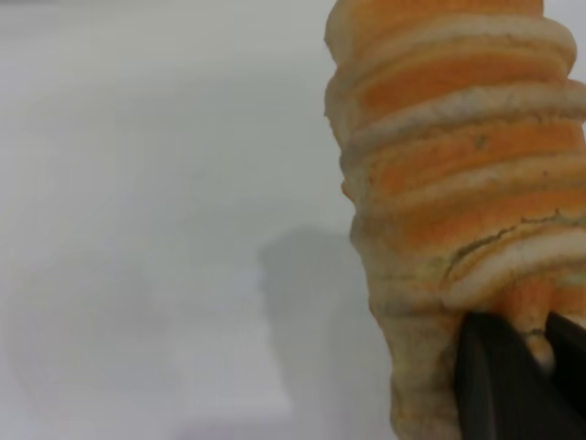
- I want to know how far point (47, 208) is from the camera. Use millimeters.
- It's about 258 millimeters away.
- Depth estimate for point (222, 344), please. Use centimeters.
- Its depth is about 24.1 centimeters.
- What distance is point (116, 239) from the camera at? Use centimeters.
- 25.4 centimeters, roughly.
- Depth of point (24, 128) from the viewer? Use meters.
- Looks like 0.273 meters.
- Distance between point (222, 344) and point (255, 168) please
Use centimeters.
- Looks like 8.7 centimeters.
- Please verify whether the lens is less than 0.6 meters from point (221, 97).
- yes
